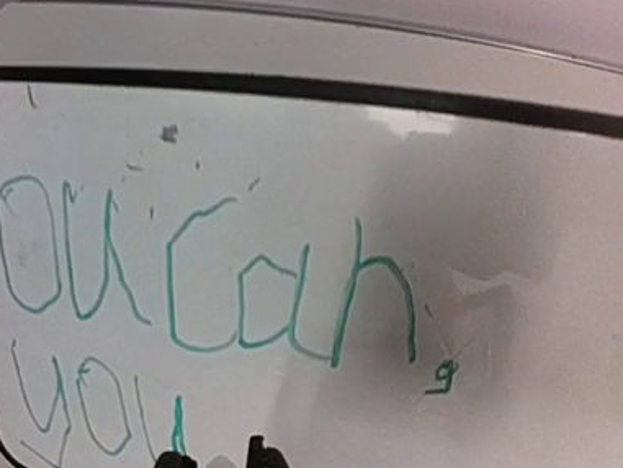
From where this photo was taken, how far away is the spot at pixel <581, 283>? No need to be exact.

The spot at pixel <581, 283> sits about 14 cm away.

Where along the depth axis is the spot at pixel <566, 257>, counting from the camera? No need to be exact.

Roughly 14 cm.

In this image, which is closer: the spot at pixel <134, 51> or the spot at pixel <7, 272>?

The spot at pixel <7, 272>, by the look of it.

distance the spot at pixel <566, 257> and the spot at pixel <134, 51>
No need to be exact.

48 cm

